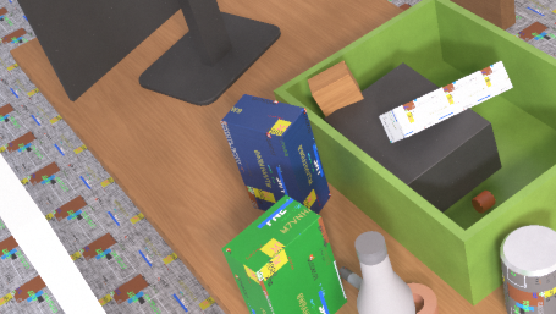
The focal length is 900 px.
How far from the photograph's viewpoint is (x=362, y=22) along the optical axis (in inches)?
60.93

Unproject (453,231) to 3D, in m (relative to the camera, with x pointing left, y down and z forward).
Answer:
(-0.199, 0.084, 1.004)

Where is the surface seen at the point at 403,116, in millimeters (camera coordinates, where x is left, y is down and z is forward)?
(-159, -51, 1131)

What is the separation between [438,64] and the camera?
141.4 cm

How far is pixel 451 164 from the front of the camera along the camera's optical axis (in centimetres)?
113.3

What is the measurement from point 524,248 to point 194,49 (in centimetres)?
79.5

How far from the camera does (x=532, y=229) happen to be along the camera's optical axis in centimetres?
99.2

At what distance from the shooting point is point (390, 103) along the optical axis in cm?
122.2

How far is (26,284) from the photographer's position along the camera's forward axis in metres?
2.168

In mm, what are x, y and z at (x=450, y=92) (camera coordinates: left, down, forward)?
(-224, -85, 1160)

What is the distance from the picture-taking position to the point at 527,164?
1211 millimetres

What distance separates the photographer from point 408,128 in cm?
113.1

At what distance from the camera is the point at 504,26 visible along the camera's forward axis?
2416mm
